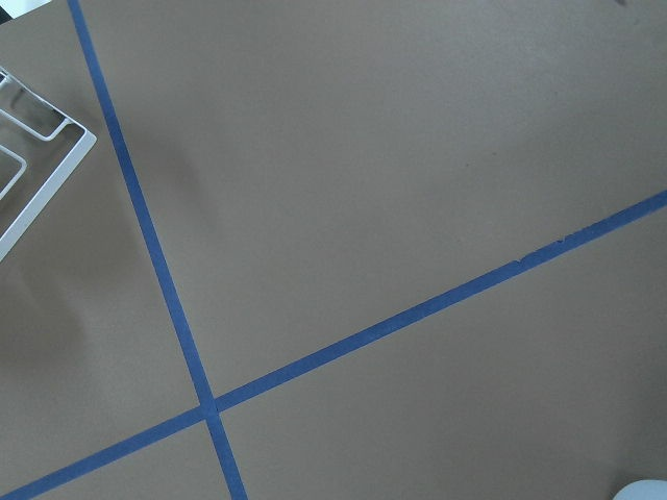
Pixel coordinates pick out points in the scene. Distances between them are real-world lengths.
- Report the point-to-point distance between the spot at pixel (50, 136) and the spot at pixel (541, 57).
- 39.5cm
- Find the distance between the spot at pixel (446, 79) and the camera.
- 37.4cm
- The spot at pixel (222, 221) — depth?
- 36.7cm
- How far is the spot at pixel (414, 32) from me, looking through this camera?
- 38.8cm
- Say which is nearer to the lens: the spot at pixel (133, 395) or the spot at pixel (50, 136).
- the spot at pixel (133, 395)
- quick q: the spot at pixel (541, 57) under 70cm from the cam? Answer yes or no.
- yes
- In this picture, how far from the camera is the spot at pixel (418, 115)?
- 36.9cm
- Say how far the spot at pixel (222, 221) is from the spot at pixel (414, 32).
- 21.4cm
